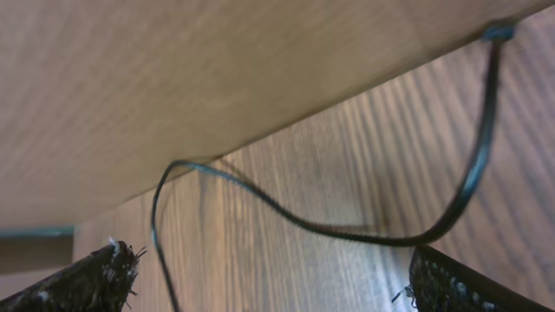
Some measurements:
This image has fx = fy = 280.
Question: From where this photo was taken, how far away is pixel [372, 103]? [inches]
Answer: Pixel [372, 103] appears at a camera distance of 7.2in.

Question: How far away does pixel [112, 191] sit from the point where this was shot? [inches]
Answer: The z-distance from the camera to pixel [112, 191] is 12.8in.

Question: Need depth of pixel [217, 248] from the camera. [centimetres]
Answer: Seen from the camera, pixel [217, 248] lies at a depth of 25.7cm.

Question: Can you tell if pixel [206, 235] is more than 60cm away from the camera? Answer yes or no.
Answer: no

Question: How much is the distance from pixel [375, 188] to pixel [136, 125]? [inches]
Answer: distance from pixel [375, 188] to pixel [136, 125] is roughly 6.3in

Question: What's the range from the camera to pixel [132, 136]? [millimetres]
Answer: In camera coordinates, pixel [132, 136] has a depth of 199mm.

